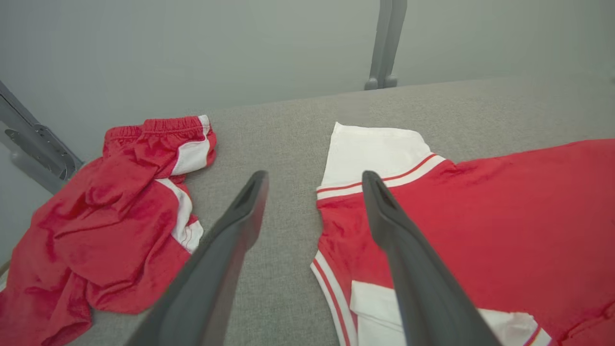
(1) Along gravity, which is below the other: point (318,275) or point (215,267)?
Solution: point (318,275)
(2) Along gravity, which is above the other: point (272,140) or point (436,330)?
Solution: point (436,330)
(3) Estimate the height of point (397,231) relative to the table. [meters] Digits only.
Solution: 0.140
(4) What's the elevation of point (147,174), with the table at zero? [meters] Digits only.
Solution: 0.038
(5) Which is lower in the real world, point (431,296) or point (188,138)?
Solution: point (188,138)
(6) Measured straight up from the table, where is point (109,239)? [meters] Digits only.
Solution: 0.020
